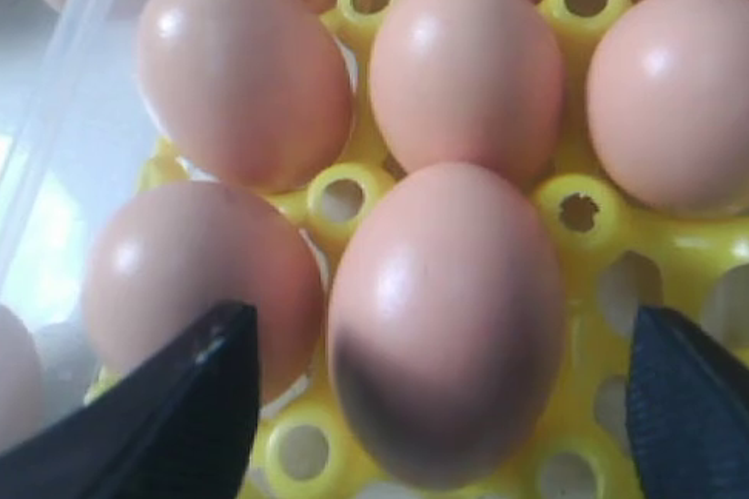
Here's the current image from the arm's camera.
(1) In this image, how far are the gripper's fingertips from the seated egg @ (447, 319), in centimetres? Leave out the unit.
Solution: 1.0
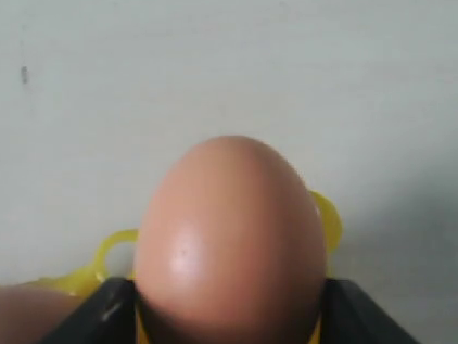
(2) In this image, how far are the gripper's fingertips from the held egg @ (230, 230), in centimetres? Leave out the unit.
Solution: 2.8
